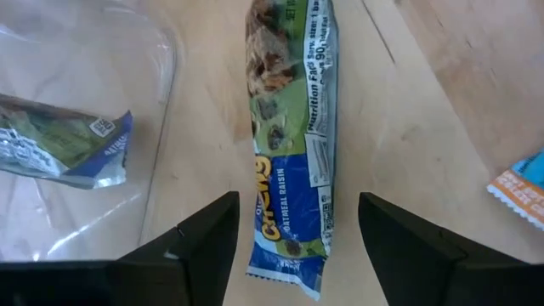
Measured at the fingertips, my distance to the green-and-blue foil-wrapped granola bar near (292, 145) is 2.6 cm.
